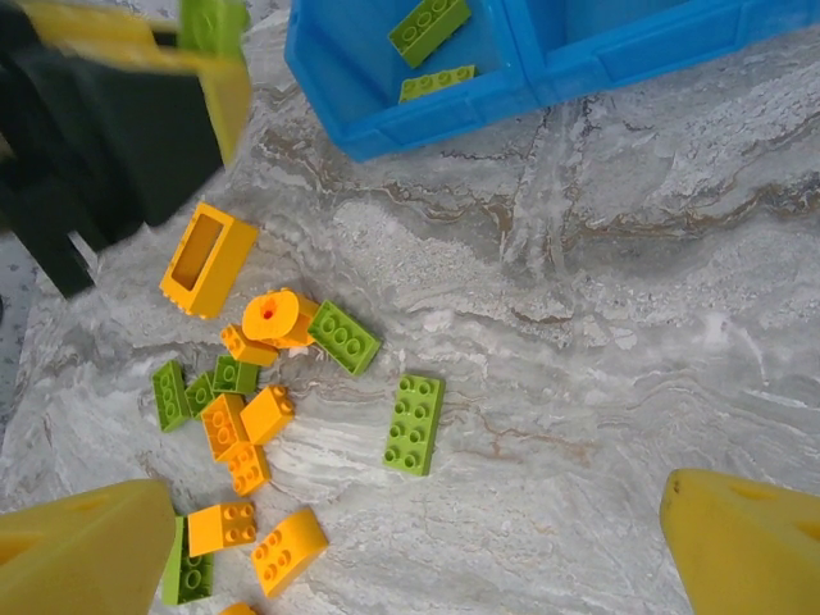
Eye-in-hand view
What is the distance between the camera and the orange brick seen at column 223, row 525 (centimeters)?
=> 37.5 cm
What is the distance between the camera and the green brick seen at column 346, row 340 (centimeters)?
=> 38.0 cm
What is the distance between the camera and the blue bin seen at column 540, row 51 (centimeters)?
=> 29.1 cm
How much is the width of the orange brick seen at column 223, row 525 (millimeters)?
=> 32 mm
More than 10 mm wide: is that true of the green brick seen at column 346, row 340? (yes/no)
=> Yes
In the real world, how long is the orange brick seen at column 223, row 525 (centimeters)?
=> 5.0 cm
